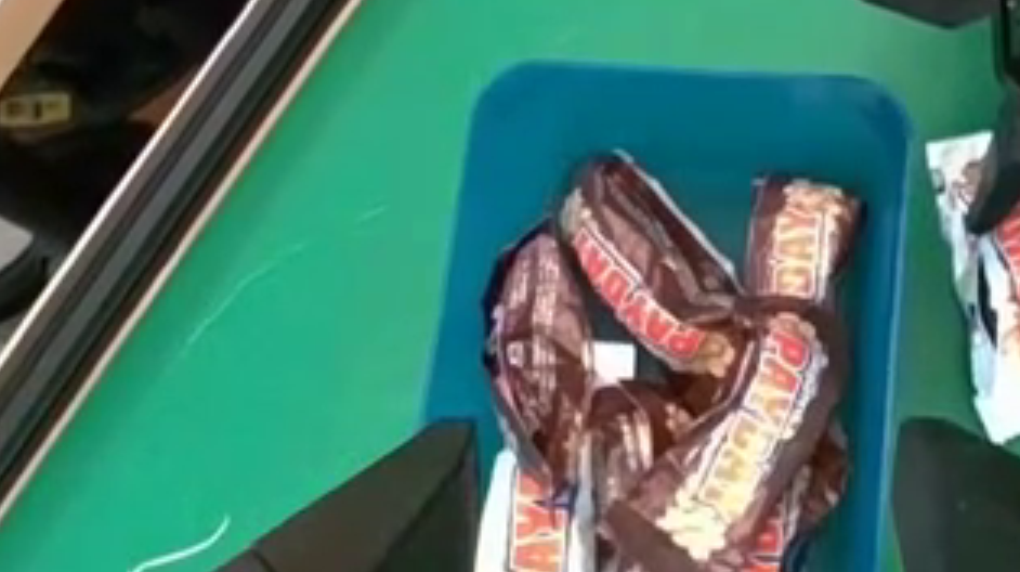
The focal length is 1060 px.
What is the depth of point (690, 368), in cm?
32.3
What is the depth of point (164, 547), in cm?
36.4
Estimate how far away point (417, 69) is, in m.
0.395
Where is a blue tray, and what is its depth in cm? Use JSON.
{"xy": [719, 128], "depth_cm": 32.2}
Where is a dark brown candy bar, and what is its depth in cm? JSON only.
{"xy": [654, 268], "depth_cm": 32.5}
